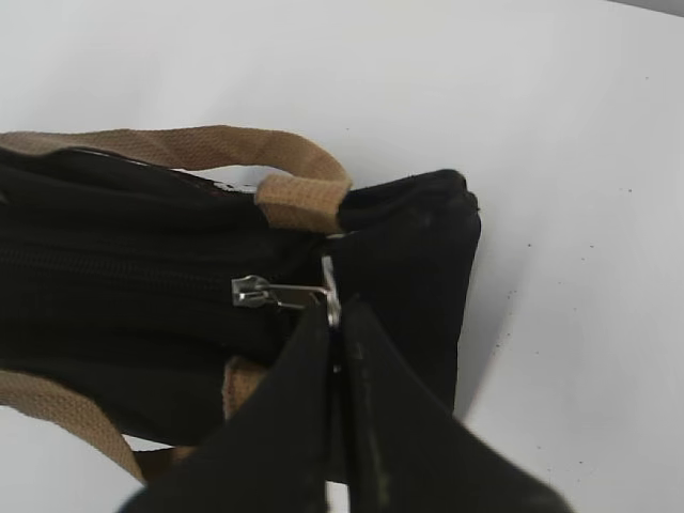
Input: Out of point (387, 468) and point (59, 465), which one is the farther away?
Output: point (59, 465)
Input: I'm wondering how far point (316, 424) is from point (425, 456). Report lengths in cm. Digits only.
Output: 1.6
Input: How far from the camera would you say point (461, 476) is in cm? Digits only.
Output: 6.1
